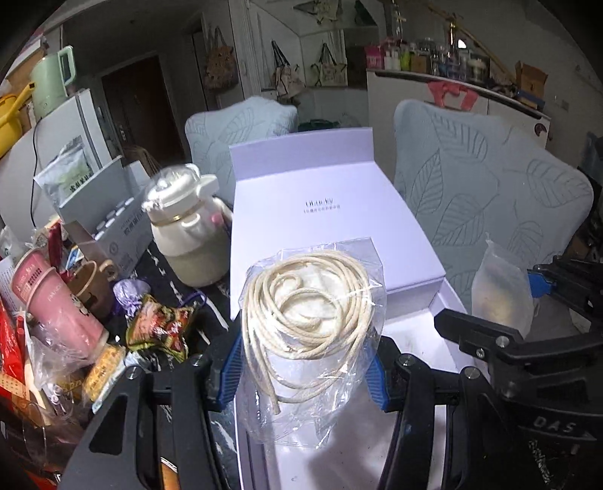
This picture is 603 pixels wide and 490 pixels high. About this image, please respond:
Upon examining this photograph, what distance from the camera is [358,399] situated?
0.186 metres

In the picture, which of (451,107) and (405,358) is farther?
(451,107)

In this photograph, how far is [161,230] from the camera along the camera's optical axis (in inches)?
9.34

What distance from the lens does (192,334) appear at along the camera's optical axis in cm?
26.1

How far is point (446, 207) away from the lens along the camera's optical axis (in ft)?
1.212

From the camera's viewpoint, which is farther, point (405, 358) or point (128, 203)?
point (128, 203)

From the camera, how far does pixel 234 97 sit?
5.170 ft

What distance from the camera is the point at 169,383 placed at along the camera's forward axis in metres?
0.064

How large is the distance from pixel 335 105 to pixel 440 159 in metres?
1.790

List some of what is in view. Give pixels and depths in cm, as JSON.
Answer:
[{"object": "white gift box", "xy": [332, 211], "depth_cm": 27.4}, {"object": "cluttered table", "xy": [189, 290], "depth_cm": 31.3}]

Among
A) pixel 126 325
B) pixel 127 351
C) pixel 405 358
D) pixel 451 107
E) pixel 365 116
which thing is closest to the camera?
pixel 405 358

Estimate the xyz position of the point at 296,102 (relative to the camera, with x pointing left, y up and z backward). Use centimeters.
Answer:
(3.3, 131.6, -168.6)

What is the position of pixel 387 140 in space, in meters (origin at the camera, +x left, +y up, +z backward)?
(-0.583, 0.770, -1.345)

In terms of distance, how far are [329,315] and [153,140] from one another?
12.254ft

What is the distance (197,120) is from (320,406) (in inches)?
26.99

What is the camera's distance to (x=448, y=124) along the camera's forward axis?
0.320 metres

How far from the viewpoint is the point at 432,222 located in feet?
1.298

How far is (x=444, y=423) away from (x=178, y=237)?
34.9 centimetres
